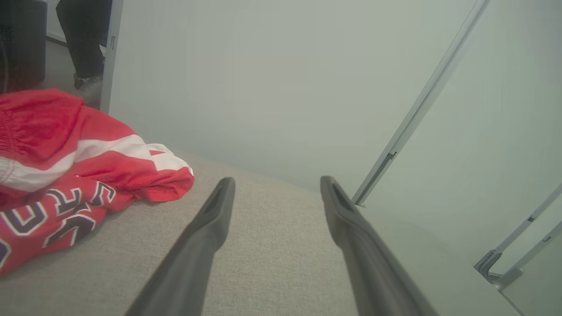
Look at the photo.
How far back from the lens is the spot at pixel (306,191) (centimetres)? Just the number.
52
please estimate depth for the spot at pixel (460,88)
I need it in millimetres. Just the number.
746
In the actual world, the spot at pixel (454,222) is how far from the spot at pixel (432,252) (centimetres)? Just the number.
75
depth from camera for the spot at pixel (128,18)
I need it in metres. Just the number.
0.56
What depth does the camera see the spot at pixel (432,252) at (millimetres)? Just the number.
500
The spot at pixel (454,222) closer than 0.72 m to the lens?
no
